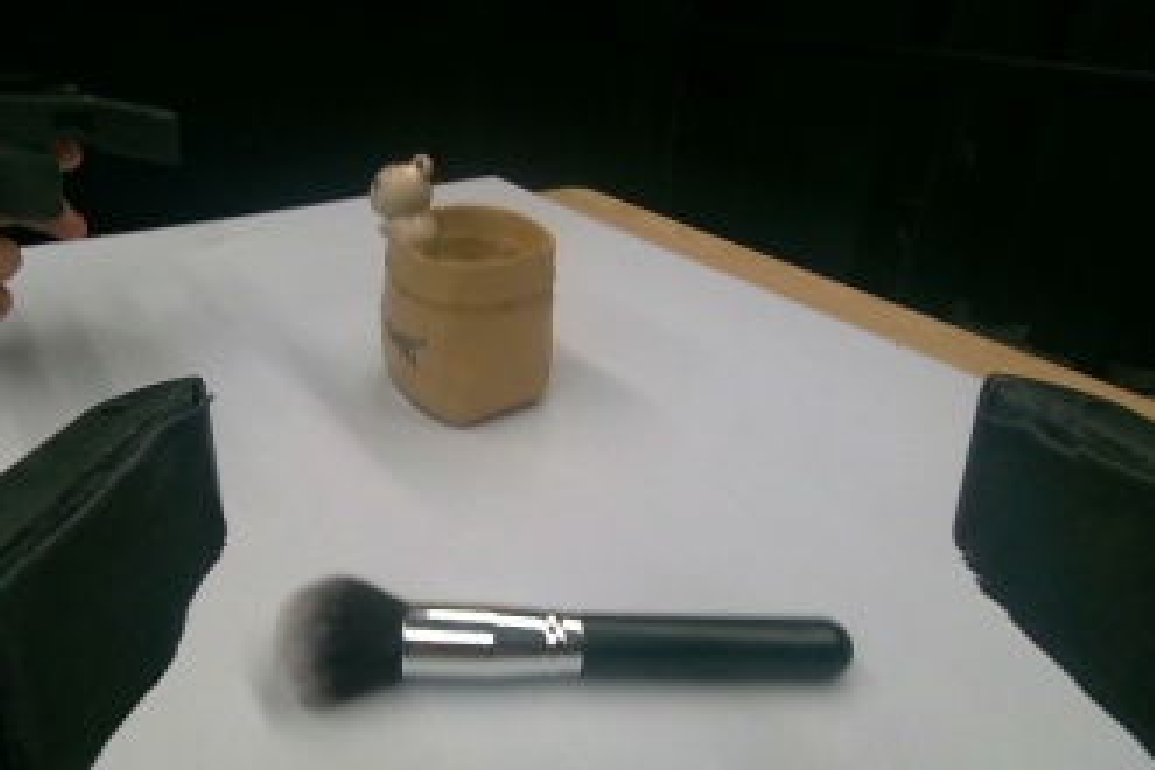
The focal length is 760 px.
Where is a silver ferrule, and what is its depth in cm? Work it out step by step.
Pixel: (463, 638)
Endpoints: (404, 642), (582, 642)
Span in pixels = 582 - 404 = 178 px
Physical span ≈ 4.9 cm
Depth = focal length · physical span / span in pixels = 760 · 4.9 / 178 = 20.9 cm
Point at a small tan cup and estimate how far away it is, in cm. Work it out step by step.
Pixel: (470, 285)
Endpoints: (383, 316), (551, 316)
Span in pixels = 551 - 383 = 168 px
Physical span ≈ 7.3 cm
Depth = focal length · physical span / span in pixels = 760 · 7.3 / 168 = 33.0 cm
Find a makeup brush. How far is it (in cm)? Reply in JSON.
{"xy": [365, 638], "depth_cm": 20.5}
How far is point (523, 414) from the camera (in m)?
0.345
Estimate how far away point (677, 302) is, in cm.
46.4
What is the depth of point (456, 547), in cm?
26.7
